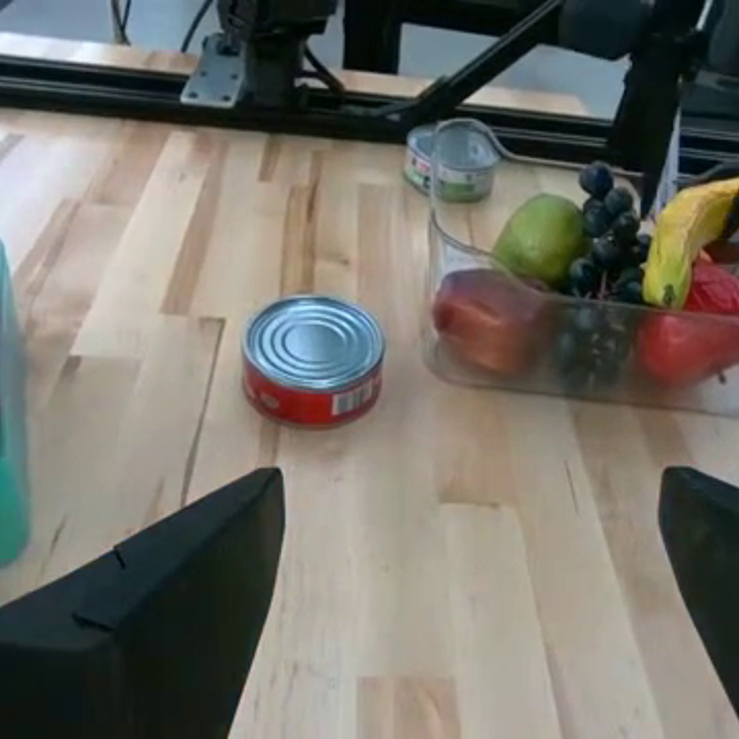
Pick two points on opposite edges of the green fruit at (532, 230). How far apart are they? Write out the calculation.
Actual size ≈ 5.5 cm
Endpoints: (510, 216), (575, 258)
Size in pixels = sqrt((575 - 510)^2 + (258 - 216)^2) = 77 px
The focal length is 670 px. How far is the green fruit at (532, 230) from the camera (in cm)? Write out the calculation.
Depth = focal length * actual size / size in pixels = 670 * 5.5 / 77 = 47.9 cm
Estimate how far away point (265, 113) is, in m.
0.641
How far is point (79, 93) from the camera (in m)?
0.624
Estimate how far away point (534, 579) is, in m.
0.337
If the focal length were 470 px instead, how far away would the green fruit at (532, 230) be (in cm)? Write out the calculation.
Depth = focal length * actual size / size in pixels = 470 * 5.5 / 77 = 33.6 cm
